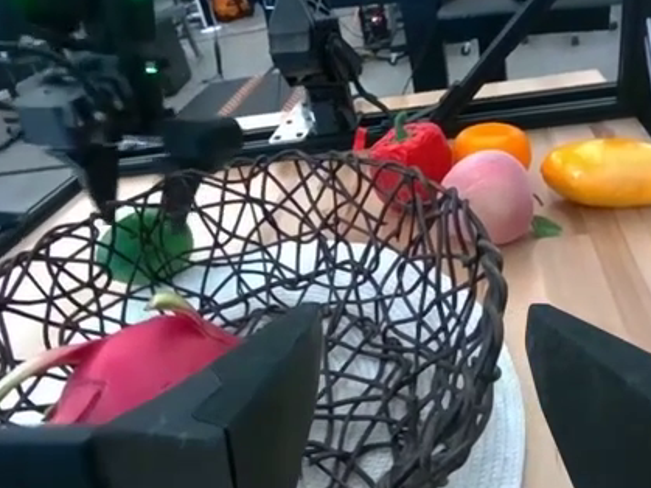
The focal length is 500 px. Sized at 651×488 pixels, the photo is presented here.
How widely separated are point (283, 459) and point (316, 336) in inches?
0.94

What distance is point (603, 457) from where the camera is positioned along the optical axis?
0.239 feet

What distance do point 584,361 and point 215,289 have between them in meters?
0.384

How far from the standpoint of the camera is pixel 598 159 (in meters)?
0.416

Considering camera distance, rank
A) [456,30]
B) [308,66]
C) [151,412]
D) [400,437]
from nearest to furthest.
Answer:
1. [151,412]
2. [400,437]
3. [308,66]
4. [456,30]

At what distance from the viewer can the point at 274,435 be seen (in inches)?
3.00

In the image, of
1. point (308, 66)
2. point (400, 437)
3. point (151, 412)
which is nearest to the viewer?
point (151, 412)

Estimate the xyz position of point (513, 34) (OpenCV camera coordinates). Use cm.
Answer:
(19.6, -21.8, 50.2)

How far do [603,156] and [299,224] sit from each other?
28.1cm

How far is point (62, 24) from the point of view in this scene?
344 mm

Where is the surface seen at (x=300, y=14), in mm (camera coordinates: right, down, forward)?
(-25, -244, 538)

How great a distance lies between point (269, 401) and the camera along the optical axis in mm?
73

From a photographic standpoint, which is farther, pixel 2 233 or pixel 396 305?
pixel 2 233

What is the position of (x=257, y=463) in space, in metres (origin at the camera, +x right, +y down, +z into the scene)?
(-0.009, 0.030, 0.070)

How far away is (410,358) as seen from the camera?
332 millimetres

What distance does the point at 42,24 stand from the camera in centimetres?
33.5

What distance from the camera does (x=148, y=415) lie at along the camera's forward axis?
0.209 ft

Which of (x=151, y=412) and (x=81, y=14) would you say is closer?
(x=151, y=412)

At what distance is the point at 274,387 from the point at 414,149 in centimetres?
39.7

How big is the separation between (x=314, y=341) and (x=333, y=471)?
0.216 m

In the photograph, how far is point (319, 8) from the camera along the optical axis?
0.558 meters

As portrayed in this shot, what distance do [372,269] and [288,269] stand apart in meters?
0.075

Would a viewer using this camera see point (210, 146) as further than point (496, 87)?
No
